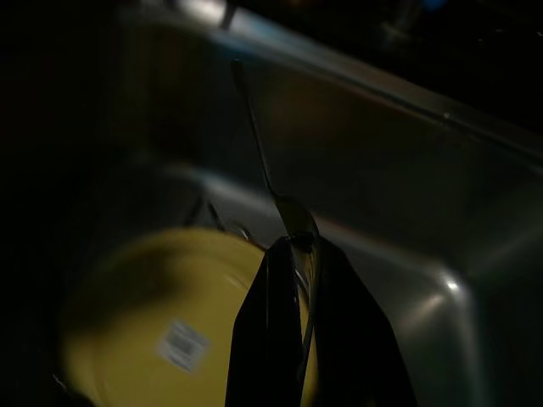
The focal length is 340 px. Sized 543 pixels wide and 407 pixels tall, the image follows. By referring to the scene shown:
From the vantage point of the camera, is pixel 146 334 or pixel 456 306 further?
pixel 456 306

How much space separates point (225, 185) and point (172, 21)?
0.630 ft

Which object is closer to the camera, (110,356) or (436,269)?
(110,356)

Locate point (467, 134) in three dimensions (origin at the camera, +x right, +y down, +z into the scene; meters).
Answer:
(0.191, -0.060, 0.335)

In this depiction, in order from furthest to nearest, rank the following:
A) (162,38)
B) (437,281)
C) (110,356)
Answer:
(437,281)
(162,38)
(110,356)

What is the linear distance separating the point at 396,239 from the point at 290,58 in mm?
255

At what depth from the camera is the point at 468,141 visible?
33.7 centimetres

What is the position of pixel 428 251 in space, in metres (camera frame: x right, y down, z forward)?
(0.198, 0.069, 0.432)

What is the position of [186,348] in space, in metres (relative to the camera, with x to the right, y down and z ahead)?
(-0.065, 0.115, 0.258)

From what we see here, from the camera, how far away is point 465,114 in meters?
0.336

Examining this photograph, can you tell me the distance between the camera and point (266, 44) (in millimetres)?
341

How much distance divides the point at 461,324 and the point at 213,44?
417 mm

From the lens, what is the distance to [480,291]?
16.19 inches

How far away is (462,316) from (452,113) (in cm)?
24.2

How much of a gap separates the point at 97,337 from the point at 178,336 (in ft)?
0.192

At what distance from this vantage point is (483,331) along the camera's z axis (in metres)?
0.390

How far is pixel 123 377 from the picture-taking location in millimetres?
238

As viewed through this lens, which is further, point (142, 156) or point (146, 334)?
point (142, 156)

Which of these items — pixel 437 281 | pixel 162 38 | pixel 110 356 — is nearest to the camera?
pixel 110 356

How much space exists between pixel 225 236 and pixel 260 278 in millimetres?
252

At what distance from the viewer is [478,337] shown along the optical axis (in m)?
0.389

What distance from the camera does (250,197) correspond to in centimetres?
44.0

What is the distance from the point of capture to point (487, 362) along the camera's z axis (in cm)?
37.1
